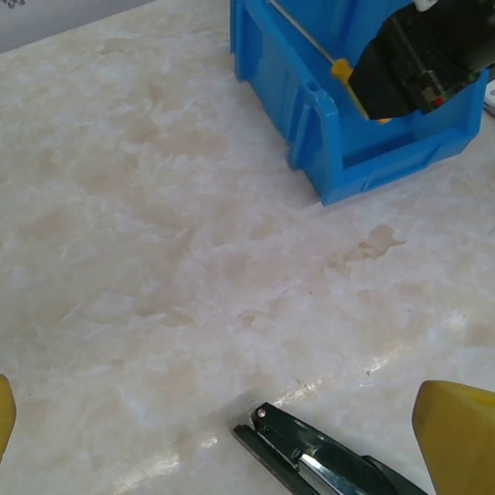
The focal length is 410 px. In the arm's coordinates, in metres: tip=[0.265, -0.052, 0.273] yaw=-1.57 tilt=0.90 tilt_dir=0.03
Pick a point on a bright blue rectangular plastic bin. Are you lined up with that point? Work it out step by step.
Bright blue rectangular plastic bin: pixel (351, 155)
Going straight down, the gripper lands at: (222, 429)
Gap right in the picture ≈ 0.136 m
Gap up in the picture ≈ 0.265 m
Picture right, in the arm's axes = (cos(yaw), sin(yaw)) = (cos(-1.57), sin(-1.57)) = (0.001, -1.000)
Picture up, in the arm's axes = (-sin(yaw), cos(yaw)) = (1.000, 0.001)
Move = gap right × picture right + gap up × picture up = 0.136 × (0.001, -1.000) + 0.265 × (1.000, 0.001) = (0.265, -0.136) m
Goal = tip + move = (0.265, -0.052) + (0.265, -0.136) = (0.530, -0.188) m
Length of the move = √(0.265² + (-0.136)²) = 0.298 m
Lined up (within 0.02 m)? 0.298 ≥ 0.02, so no
